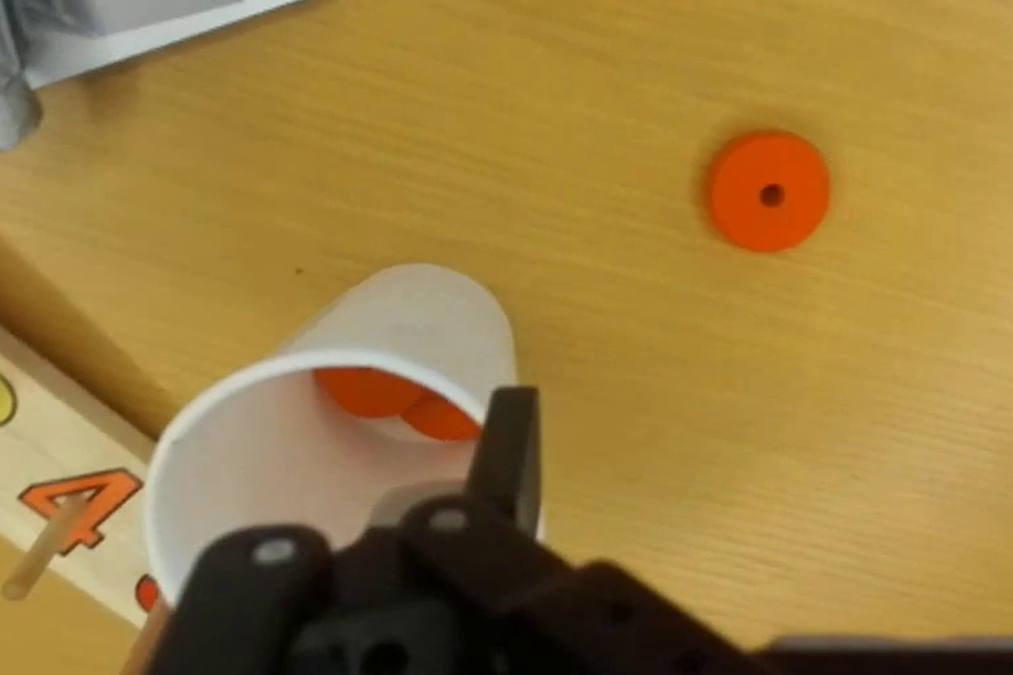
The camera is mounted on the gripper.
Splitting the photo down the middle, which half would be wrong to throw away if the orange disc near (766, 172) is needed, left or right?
Right.
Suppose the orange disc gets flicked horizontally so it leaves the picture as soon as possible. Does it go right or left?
Right.
